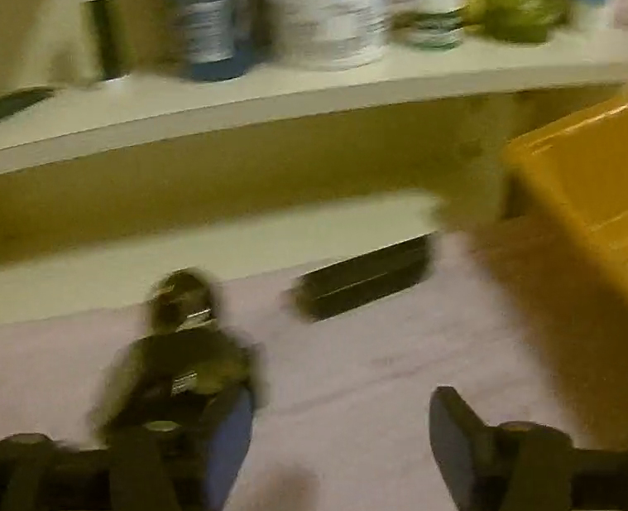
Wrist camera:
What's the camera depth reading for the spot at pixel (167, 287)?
293 millimeters
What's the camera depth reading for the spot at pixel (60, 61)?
333 millimeters
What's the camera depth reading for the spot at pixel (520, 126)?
332 millimeters
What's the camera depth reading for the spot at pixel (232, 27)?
294 millimeters
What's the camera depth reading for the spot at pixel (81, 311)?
309 millimeters
